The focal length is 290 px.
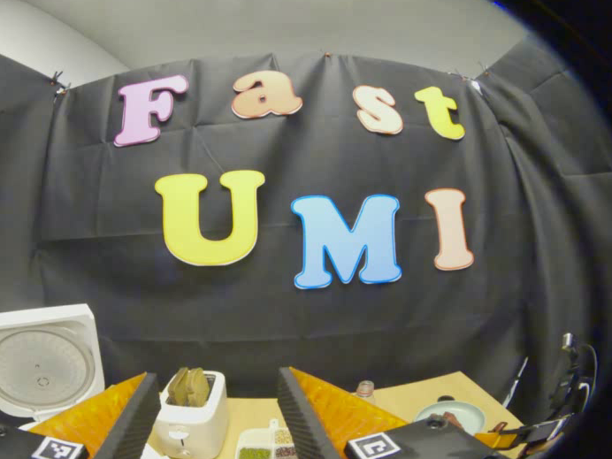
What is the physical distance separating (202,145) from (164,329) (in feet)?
2.422

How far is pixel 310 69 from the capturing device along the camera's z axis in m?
1.006

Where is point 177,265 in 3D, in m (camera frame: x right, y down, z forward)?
(-0.408, 0.131, 0.825)

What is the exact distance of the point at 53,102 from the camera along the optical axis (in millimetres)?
788

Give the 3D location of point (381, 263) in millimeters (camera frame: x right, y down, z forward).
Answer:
(261, 120, 930)

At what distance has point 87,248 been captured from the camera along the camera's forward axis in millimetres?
763

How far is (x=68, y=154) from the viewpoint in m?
0.792

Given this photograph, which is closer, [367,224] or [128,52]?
[367,224]

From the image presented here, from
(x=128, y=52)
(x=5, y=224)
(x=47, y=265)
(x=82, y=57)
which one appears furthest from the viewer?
(x=128, y=52)

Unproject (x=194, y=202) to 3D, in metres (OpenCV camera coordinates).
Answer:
(-0.356, -0.106, 0.856)

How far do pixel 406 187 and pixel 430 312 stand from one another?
50.4 centimetres

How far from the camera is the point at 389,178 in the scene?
975mm

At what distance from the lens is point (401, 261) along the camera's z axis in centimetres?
93.8

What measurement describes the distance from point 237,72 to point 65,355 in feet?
3.929

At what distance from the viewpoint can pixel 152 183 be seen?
0.846m

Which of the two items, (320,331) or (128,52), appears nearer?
(320,331)

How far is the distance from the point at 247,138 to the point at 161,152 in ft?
1.016

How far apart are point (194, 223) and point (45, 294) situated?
69.0 centimetres

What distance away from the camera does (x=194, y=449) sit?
15.21 inches

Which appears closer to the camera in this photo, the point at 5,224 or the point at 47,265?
the point at 5,224

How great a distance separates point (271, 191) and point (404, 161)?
1.704ft

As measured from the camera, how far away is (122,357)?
746 millimetres

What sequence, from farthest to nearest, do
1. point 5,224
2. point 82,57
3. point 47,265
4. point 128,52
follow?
point 128,52 → point 82,57 → point 47,265 → point 5,224
